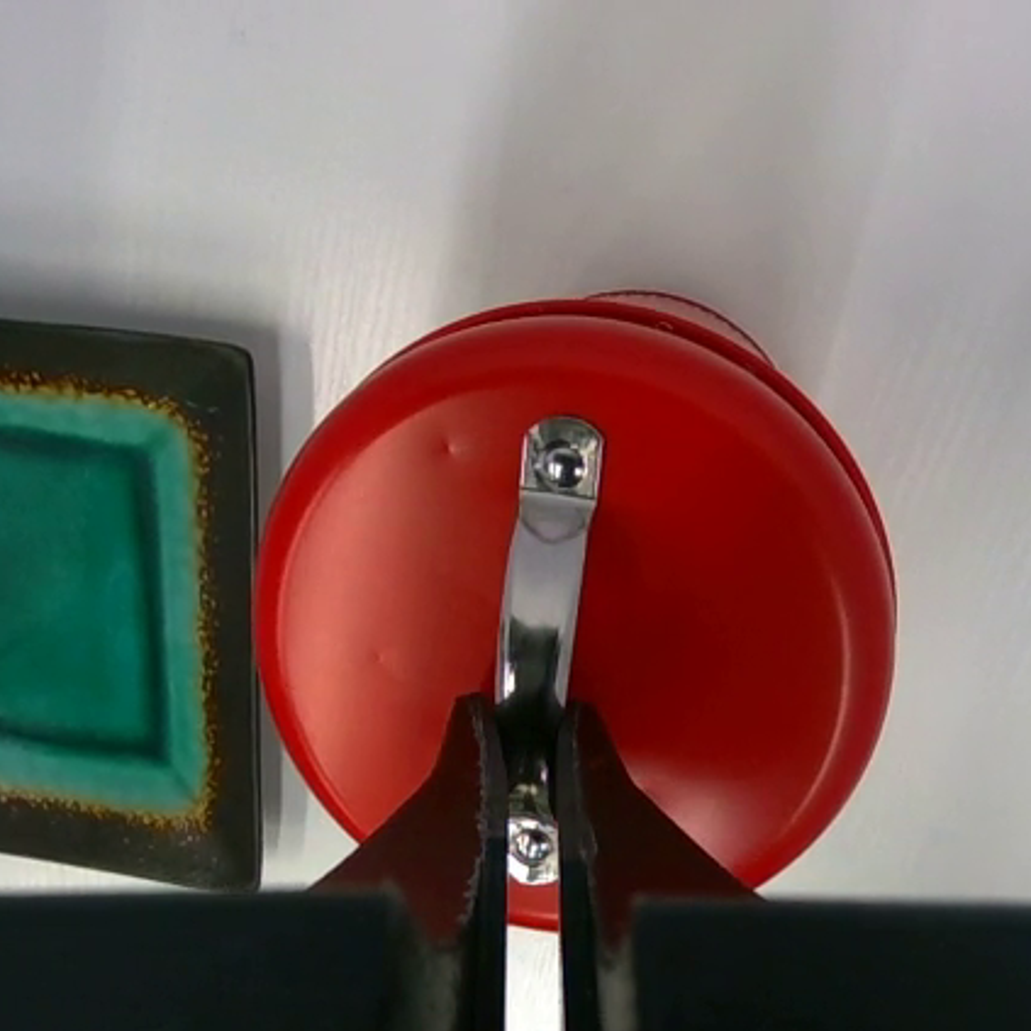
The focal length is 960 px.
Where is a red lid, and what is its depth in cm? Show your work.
Pixel: (737, 627)
Edges: (264, 542), (893, 616)
Size in pixels = sqrt((893 - 264)^2 + (616 - 542)^2) = 633 px
Real size ≈ 9.8 cm
Distance from the camera = focal length * real size / size in pixels = 960 * 9.8 / 633 = 14.9 cm
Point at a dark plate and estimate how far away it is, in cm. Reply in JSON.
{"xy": [6, 525], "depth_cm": 33.6}
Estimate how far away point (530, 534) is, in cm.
13.4
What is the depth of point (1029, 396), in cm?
27.8
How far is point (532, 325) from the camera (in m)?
0.139
